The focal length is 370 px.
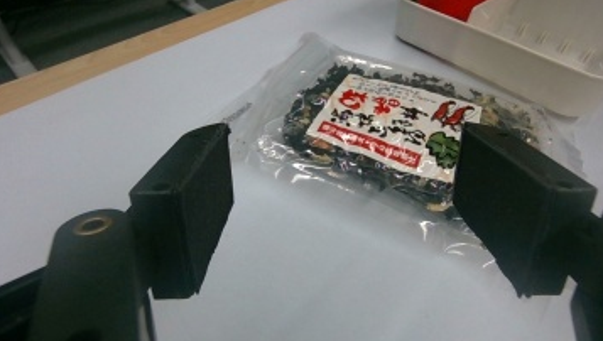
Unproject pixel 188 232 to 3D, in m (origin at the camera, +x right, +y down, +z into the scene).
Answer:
(-0.023, 0.013, 0.077)

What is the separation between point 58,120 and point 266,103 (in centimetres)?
16.9

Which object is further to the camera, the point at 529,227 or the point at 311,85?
the point at 311,85

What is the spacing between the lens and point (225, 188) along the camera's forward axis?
0.336ft

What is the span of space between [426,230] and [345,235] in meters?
0.054

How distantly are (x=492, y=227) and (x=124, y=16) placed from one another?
2.029 meters

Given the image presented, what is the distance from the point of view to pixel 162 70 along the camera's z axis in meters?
0.358

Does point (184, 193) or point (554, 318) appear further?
point (554, 318)

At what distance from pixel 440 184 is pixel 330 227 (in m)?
0.081

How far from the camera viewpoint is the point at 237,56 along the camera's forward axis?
379 mm

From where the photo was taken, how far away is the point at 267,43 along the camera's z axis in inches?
15.69

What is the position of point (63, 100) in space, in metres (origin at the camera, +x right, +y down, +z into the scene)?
(-0.204, -0.060, 0.324)

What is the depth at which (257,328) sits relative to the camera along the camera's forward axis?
203mm

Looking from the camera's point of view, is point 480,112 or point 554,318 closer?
point 554,318

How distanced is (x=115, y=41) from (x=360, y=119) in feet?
5.427

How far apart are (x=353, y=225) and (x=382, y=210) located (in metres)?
0.022

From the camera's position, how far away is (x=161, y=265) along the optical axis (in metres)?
0.078

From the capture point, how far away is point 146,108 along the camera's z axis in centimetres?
32.0

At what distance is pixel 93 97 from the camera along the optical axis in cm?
32.9

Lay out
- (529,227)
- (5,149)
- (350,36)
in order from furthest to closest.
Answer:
(350,36), (5,149), (529,227)

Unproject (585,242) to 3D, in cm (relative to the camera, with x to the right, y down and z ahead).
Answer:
(5.5, 1.4, 6.7)

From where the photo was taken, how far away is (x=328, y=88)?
0.319 m

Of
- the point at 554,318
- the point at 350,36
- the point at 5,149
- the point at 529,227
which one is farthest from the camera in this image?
the point at 350,36
